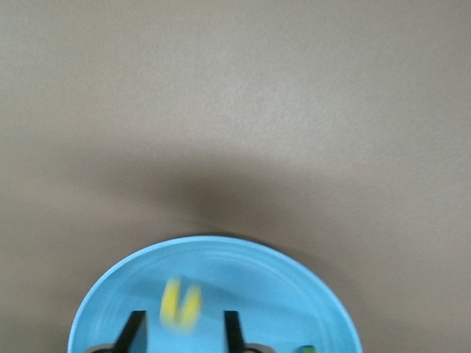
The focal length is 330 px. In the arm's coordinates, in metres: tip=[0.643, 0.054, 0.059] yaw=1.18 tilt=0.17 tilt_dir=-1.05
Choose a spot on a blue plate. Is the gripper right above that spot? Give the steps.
Blue plate: pixel (288, 310)
Spot straight below the gripper: (198, 276)
Error right in the picture ≈ 0.062 m
Error up in the picture ≈ -0.024 m
Picture right, in the arm's axes = (cos(yaw), sin(yaw)) = (cos(1.18), sin(1.18)) = (0.381, 0.925)
Picture up, in the arm's axes = (-sin(yaw), cos(yaw)) = (-0.925, 0.381)
Move = error right · picture right + error up · picture up = 0.062 · (0.381, 0.925) + (-0.024) · (-0.925, 0.381) = (0.046, 0.048) m
Goal = tip + move = (0.643, 0.054) + (0.046, 0.048) = (0.689, 0.102) m
Length of the move = √(0.046² + 0.048²) = 0.066 m
Lined up (within 0.02 m)? 0.066 ≥ 0.02, so no
